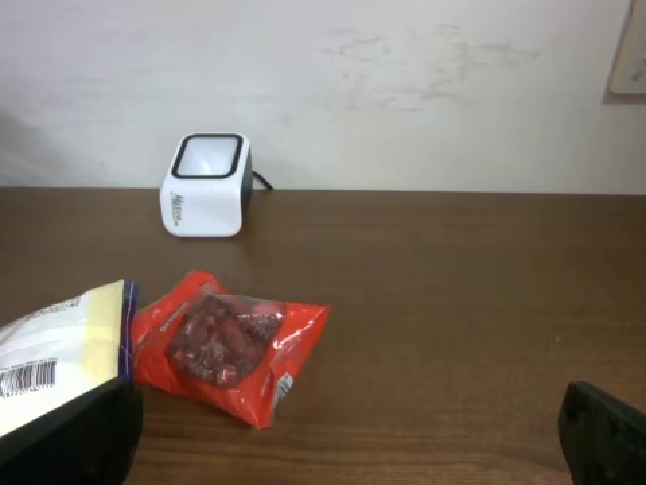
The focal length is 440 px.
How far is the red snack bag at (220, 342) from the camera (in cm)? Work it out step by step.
Physical size ≈ 7.5 cm
Edge pixels: (199, 399), (238, 296)
Size in pixels = √((238 - 199)² + (399 - 296)²) = 110 px
Distance from the camera = focal length × physical size / size in pixels = 440 × 7.5 / 110 = 30.0 cm
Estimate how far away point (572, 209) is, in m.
0.581
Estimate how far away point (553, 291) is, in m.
0.418
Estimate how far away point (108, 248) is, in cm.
48.2
